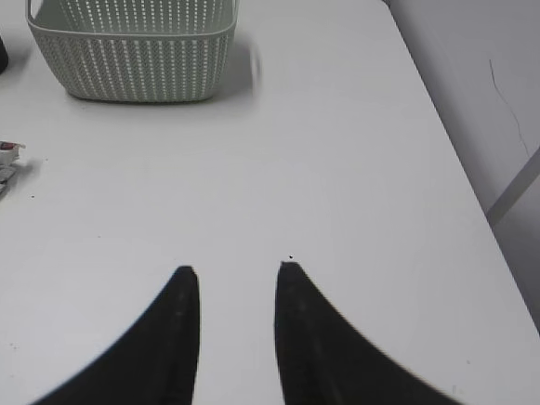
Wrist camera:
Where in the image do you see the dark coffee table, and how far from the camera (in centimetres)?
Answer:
not in frame
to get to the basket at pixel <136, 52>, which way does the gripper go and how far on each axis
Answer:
left 9 cm, then up 3 cm, then forward 36 cm
